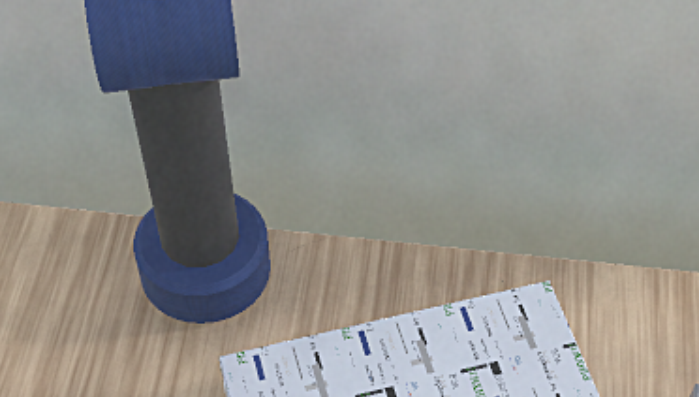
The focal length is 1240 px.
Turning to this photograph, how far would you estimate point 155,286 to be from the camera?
2.159ft

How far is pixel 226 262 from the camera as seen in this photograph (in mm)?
659

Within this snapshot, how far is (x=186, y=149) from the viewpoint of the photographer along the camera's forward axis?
1.910ft

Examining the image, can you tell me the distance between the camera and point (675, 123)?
736 millimetres

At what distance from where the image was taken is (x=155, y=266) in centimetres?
65.7

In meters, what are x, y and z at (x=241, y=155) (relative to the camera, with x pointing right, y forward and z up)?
(-0.071, 0.813, 0.028)

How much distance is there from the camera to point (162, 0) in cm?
52.0

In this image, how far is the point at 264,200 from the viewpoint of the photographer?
0.848 meters

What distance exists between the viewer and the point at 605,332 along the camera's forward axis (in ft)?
2.202

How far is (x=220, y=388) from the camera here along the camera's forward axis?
651 millimetres
